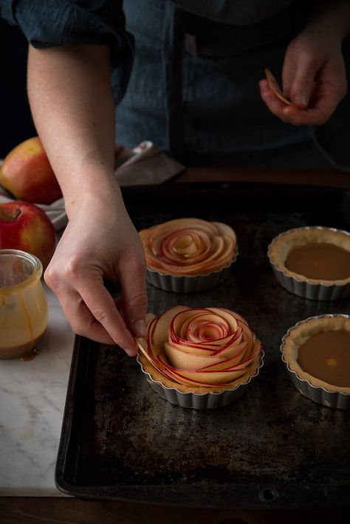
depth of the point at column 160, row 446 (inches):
32.1
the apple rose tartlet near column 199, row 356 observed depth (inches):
33.8
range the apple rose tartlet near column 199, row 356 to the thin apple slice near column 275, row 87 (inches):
12.4
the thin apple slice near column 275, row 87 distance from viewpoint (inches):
40.3
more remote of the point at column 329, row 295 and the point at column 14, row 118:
point at column 14, row 118
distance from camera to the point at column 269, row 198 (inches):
43.4
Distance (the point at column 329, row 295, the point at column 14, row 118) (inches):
21.3
